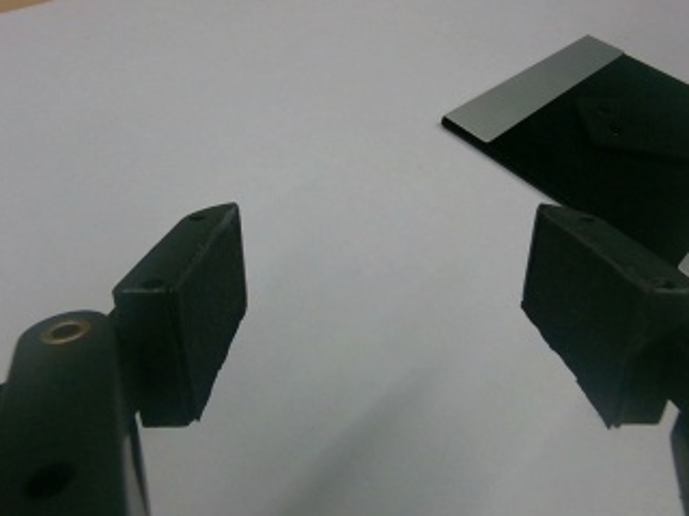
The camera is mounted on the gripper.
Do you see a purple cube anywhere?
No.
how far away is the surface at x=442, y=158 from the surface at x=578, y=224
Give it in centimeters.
About 15.0 centimetres.
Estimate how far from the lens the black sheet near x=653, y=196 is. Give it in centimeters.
About 22.8 centimetres.
